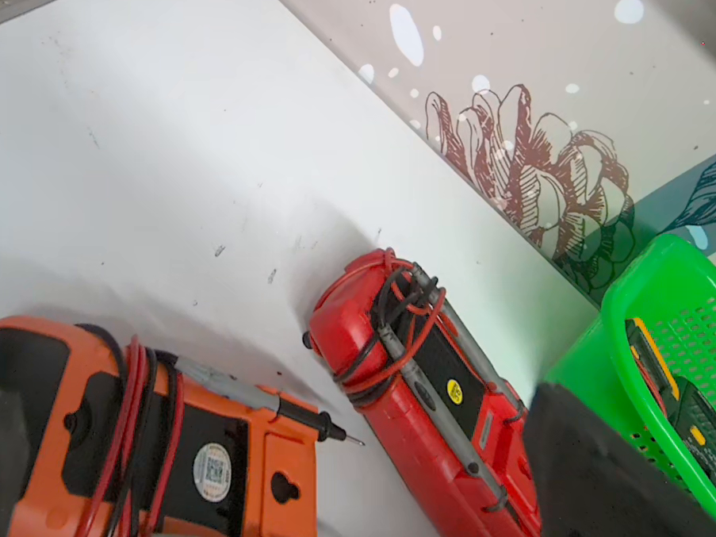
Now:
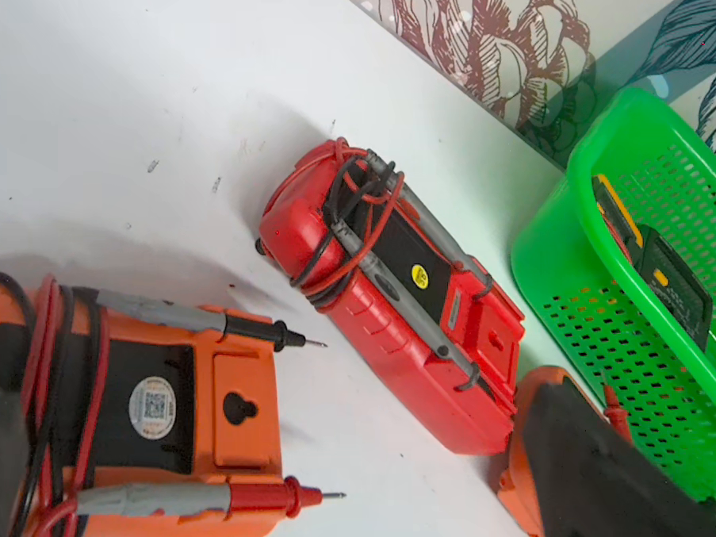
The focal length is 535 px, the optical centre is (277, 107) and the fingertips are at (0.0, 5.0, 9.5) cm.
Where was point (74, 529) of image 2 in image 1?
out of view
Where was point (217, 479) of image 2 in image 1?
out of view
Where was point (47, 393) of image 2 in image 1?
[132, 441]
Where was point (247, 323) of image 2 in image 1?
[297, 409]
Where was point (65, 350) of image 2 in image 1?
[148, 406]
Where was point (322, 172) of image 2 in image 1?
[371, 278]
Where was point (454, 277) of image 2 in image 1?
[487, 397]
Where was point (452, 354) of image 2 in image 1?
[481, 473]
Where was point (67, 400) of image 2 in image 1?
[146, 451]
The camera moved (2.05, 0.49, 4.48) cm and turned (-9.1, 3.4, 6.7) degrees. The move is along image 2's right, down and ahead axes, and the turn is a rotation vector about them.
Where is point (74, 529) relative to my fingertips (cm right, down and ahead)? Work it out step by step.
In image 1: out of view, so can't triangulate
Estimated depth ≈ 16.9 cm
Right of the camera ≈ -6.4 cm
Down from the camera ≈ 12.5 cm
From the fingertips = (right, down, depth) - fingertips = (-6.4, 12.5, 16.9) - (0.0, 5.0, 9.5) = (-6.4, 7.5, 7.4) cm
Would closing now pinch that exact spot? no
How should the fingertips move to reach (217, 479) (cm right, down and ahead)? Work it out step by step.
In image 1: out of view, so can't triangulate
Estimated depth ≈ 19.5 cm
Right of the camera ≈ -2.2 cm
Down from the camera ≈ 12.7 cm
From the fingertips = (right, down, depth) - fingertips = (-2.2, 12.7, 19.5) - (0.0, 5.0, 9.5) = (-2.2, 7.7, 10.0) cm
Would closing now pinch that exact spot? no
